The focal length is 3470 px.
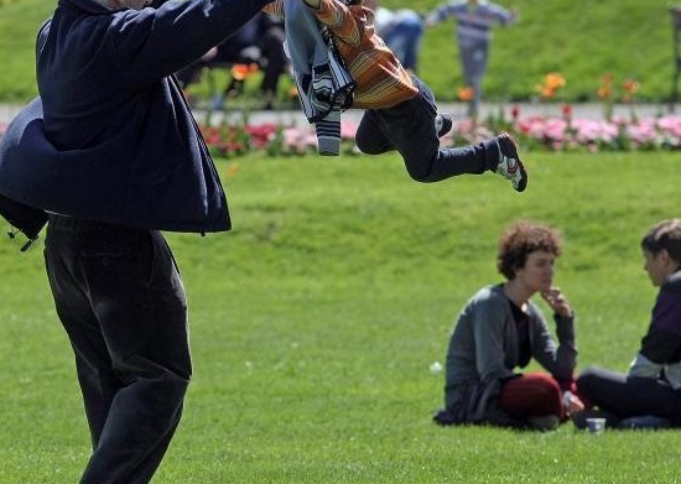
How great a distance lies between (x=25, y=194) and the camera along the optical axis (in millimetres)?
11231

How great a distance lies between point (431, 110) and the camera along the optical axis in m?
12.6

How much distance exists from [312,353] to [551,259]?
5130 mm

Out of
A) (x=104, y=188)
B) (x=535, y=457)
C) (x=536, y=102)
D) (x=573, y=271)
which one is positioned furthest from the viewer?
(x=536, y=102)

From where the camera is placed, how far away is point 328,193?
3170cm

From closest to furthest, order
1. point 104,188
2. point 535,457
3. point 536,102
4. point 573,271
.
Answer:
point 104,188, point 535,457, point 573,271, point 536,102

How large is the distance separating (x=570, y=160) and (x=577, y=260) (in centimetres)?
383

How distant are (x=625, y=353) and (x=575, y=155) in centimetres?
1074

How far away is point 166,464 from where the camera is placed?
16.0 meters

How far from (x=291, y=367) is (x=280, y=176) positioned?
11122 millimetres

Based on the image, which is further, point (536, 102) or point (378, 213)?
point (536, 102)

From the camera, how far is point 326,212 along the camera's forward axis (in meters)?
30.9

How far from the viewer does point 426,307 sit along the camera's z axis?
2649 centimetres

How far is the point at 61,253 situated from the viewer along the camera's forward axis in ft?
37.7

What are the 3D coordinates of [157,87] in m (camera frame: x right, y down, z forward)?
(-0.60, -0.51, 11.37)

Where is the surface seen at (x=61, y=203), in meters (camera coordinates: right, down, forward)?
(-0.90, -0.12, 11.14)

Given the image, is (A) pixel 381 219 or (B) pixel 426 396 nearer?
(B) pixel 426 396

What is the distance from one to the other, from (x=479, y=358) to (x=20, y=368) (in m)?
4.67

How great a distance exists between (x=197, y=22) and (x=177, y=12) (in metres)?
0.08

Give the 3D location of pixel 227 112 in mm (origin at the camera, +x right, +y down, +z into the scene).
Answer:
(-1134, -1301, 34698)

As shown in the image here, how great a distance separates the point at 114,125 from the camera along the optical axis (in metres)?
11.2

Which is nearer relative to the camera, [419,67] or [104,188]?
[104,188]

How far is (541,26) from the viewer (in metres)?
50.0
